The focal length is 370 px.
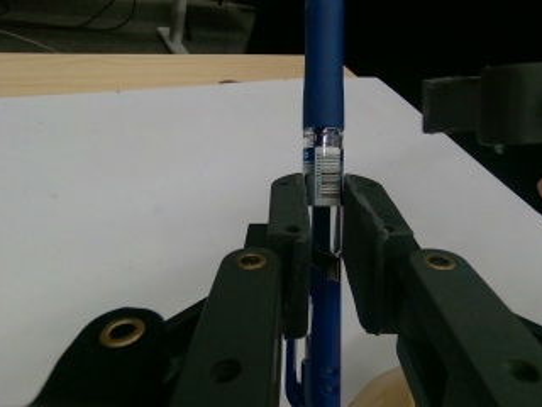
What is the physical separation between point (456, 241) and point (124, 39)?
1657 millimetres

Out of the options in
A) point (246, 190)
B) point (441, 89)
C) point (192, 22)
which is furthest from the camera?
point (192, 22)

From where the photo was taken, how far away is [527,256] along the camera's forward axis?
1.205 ft

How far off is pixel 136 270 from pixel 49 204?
0.073 meters

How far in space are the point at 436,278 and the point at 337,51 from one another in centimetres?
6.0

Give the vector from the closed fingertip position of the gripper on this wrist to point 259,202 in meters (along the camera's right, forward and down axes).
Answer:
(-0.027, 0.192, -0.003)

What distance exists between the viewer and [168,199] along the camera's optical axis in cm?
27.6

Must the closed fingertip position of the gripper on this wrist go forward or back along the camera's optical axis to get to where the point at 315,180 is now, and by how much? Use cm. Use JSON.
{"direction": "back", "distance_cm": 1.9}

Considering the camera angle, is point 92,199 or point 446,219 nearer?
point 92,199

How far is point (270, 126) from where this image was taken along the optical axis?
0.381 meters

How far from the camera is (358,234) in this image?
85 mm

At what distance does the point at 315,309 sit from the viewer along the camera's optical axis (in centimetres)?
9.2

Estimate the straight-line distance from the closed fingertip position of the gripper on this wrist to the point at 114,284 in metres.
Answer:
0.162

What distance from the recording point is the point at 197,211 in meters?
0.277

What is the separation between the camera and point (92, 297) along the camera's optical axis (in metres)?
0.212

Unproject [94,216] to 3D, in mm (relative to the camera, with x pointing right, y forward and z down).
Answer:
(-115, 248, 8)

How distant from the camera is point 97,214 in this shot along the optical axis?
9.84 inches

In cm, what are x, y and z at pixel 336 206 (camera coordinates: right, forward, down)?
(1.7, 9.2, 0.1)

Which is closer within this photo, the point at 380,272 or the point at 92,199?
the point at 380,272

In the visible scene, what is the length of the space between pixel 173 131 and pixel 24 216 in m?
0.136

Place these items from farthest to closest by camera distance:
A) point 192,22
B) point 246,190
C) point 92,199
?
point 192,22 > point 246,190 > point 92,199

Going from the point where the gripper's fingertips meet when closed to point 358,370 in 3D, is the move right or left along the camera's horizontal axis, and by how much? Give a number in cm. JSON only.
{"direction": "right", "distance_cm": 3.7}

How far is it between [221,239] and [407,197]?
0.208 metres

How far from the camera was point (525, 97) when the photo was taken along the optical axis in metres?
0.106

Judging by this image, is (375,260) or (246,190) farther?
(246,190)

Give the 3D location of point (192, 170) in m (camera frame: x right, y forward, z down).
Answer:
(-0.063, 0.304, -0.027)

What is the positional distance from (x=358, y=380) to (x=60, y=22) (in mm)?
1793
